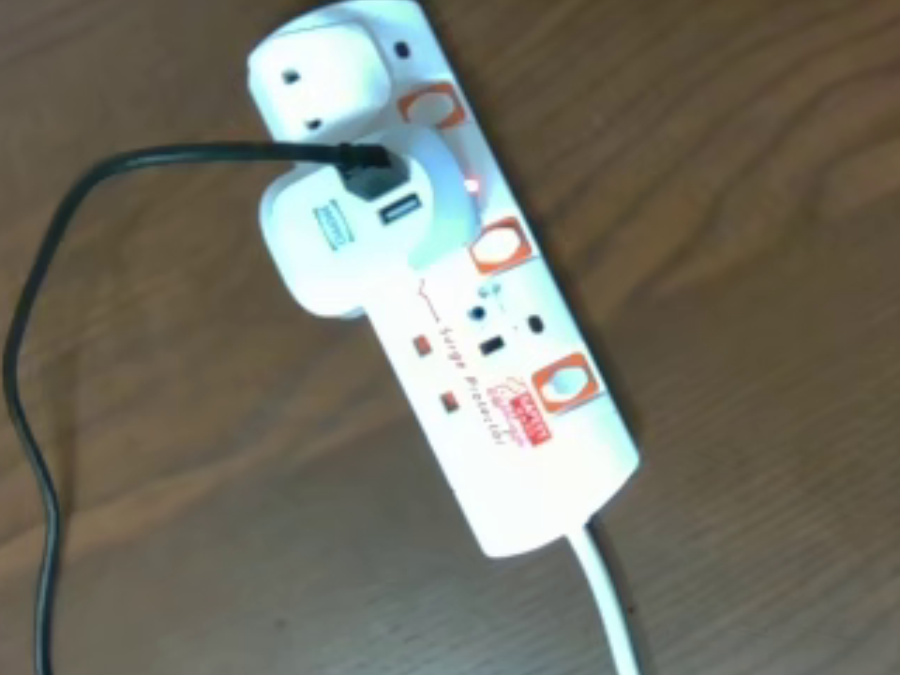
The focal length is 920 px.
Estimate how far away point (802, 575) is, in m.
0.34
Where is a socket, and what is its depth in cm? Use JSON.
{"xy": [457, 327], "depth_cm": 32.2}
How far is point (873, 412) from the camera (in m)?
0.34
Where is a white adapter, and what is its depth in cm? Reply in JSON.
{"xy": [324, 248], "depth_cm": 29.2}
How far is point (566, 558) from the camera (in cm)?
34.7
